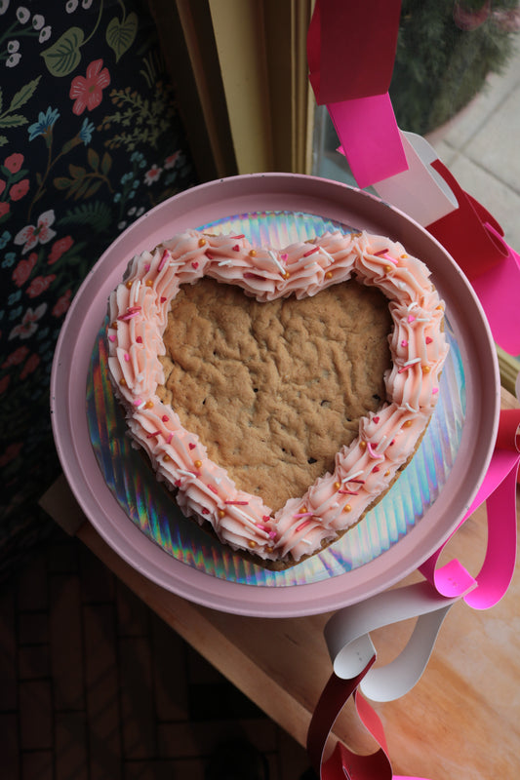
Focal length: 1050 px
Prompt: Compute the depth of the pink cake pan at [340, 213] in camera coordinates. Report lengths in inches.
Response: Approximately 29.6 in.

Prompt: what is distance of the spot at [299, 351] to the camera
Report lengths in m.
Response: Approximately 0.705 m.

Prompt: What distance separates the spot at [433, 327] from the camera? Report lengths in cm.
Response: Approximately 68.8 cm.

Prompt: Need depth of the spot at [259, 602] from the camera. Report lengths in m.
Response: Approximately 0.705 m.

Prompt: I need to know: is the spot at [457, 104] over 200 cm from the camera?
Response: No.

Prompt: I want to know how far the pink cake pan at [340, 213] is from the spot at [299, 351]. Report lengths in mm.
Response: Approximately 116 mm.

